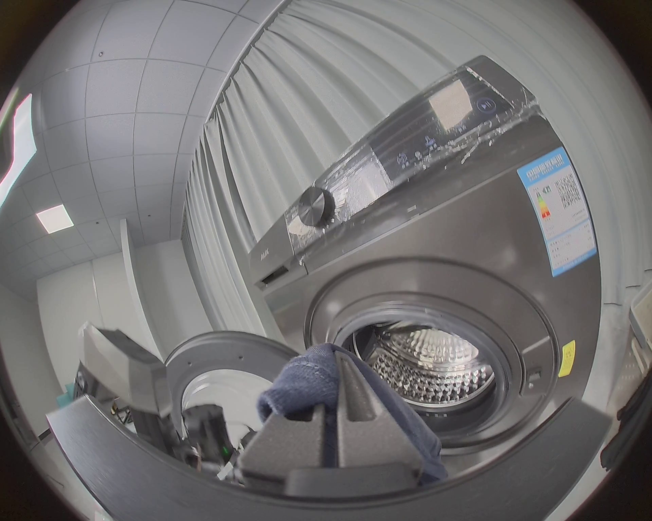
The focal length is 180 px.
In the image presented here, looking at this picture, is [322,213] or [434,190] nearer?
[434,190]

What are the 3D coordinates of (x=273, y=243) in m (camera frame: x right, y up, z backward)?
(-0.107, 0.034, -0.348)

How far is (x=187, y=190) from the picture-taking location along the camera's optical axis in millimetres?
2083

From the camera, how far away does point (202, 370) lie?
29.9 centimetres

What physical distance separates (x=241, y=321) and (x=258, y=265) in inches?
57.80

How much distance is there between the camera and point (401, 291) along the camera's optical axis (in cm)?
22.1

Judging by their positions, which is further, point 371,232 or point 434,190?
point 371,232

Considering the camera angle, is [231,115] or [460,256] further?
[231,115]

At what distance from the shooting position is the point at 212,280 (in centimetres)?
188.1

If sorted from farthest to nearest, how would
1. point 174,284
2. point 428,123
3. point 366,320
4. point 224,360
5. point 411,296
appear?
1. point 174,284
2. point 224,360
3. point 366,320
4. point 411,296
5. point 428,123

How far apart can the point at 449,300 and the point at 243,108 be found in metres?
1.812

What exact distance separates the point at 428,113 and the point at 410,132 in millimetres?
30

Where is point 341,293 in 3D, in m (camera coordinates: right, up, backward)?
(0.024, -0.055, -0.285)

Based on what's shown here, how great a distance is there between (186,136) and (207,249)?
1501 millimetres

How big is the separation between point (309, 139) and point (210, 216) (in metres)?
1.261

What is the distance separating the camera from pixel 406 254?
0.636 ft

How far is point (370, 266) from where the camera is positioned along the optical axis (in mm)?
236

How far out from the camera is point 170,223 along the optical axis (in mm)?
2669

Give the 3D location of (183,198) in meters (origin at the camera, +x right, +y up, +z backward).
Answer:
(-2.433, 1.051, -2.382)

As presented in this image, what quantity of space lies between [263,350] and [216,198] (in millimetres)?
1528

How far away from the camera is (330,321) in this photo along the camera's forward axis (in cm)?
31.9

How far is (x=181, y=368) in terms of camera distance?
286mm

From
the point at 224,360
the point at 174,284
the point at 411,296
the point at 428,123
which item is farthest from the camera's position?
the point at 174,284
